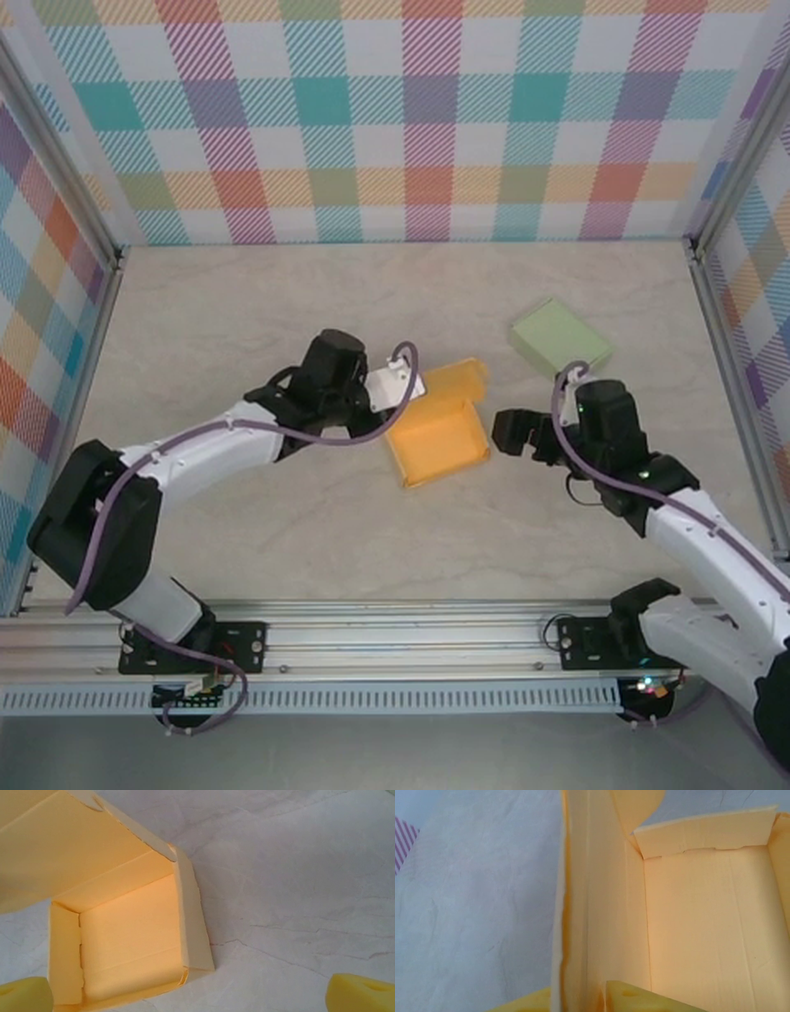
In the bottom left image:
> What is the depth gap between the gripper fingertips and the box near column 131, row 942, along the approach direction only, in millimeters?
It's 148mm.
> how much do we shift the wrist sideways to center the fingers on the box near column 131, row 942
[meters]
Should be 0.053m left.
